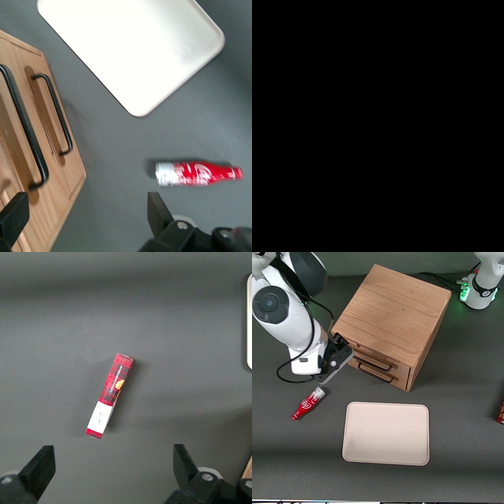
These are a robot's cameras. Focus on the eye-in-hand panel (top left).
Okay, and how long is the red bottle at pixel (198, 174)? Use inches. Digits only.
7.7
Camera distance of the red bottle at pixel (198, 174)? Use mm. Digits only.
463
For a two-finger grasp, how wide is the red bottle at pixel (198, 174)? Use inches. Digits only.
2.2
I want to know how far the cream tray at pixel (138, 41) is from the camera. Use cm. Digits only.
47.6
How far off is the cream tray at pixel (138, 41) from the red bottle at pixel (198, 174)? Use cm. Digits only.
33.9
